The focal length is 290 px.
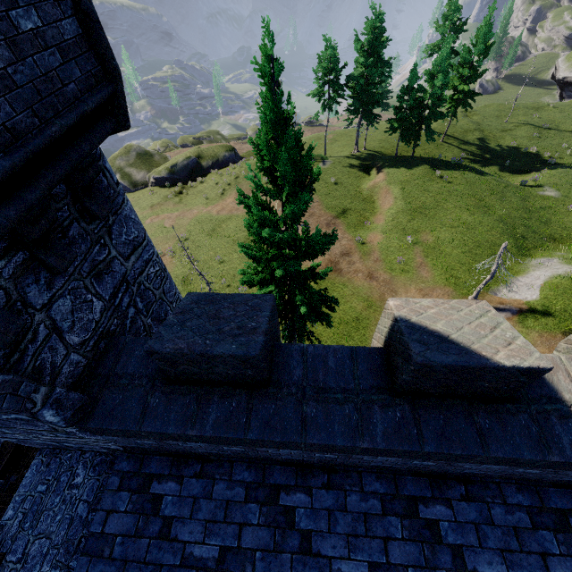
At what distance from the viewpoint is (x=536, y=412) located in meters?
3.51

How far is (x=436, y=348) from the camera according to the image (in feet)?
10.2

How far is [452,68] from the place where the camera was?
33.5 meters

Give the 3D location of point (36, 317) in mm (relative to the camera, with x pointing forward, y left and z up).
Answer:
(3301, 2883, -366)

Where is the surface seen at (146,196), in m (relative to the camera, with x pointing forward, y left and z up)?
(39.03, 19.09, 12.26)

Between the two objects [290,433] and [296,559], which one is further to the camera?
[296,559]

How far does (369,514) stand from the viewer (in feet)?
14.1

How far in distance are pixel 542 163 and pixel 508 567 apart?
146 feet

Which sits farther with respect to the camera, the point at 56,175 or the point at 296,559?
the point at 296,559

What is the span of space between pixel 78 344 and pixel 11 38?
130 inches

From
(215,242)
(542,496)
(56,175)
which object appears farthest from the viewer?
(215,242)

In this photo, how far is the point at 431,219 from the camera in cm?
2486

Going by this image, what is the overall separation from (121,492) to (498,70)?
106 m

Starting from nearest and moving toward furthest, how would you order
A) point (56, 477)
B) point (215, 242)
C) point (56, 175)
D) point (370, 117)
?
point (56, 175) → point (56, 477) → point (215, 242) → point (370, 117)

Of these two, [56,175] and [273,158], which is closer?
[56,175]

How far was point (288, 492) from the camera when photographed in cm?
452

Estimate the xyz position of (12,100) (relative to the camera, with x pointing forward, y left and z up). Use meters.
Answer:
(2.52, 2.41, 1.63)

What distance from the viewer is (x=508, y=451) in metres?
3.26

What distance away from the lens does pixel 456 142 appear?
38.0 metres

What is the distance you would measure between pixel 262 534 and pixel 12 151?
552 centimetres

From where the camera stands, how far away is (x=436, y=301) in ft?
13.1

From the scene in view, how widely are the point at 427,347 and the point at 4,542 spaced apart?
286 inches

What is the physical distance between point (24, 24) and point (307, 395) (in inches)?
189
